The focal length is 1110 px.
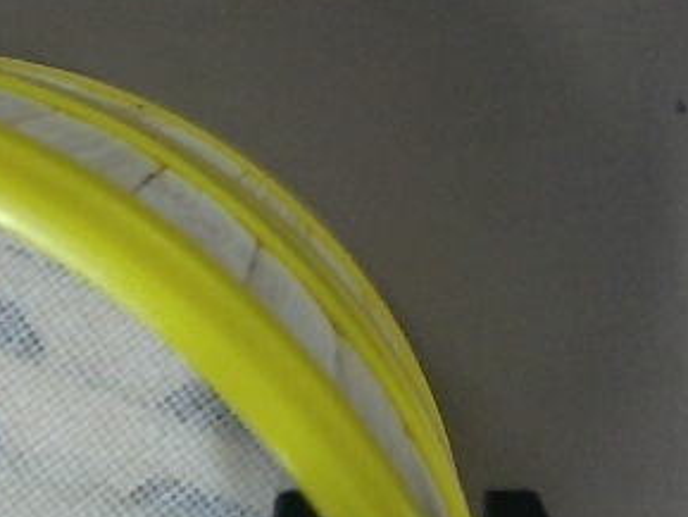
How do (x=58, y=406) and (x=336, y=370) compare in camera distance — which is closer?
(x=336, y=370)

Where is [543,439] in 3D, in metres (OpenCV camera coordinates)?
(0.044, 0.039, 0.248)

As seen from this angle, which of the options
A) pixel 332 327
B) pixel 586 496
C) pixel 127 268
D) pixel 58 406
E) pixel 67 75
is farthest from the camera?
pixel 586 496

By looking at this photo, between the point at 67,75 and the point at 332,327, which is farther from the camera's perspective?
the point at 67,75

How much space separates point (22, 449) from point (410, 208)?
0.318 feet

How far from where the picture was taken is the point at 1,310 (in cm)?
17.5

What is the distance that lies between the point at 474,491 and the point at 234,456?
91 mm

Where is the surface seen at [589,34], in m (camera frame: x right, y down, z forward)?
(0.052, -0.048, 0.234)

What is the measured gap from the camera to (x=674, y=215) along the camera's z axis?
24.1 cm

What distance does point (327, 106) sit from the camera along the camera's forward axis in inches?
9.28

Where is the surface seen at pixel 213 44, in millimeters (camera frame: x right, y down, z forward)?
(-28, -46, 233)

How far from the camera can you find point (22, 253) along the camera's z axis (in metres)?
0.171

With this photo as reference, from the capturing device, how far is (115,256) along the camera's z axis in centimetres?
13.2

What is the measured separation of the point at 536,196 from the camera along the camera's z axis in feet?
0.786

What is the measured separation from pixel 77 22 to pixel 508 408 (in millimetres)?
125

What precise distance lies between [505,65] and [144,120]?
79mm

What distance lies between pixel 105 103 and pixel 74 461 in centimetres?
7.2

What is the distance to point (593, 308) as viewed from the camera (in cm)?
24.4

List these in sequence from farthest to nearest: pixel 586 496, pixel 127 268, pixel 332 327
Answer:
pixel 586 496
pixel 332 327
pixel 127 268

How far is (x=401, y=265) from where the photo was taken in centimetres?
24.1

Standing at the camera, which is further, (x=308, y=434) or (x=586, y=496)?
(x=586, y=496)

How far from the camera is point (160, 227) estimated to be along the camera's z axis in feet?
0.448

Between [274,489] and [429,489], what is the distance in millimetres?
35
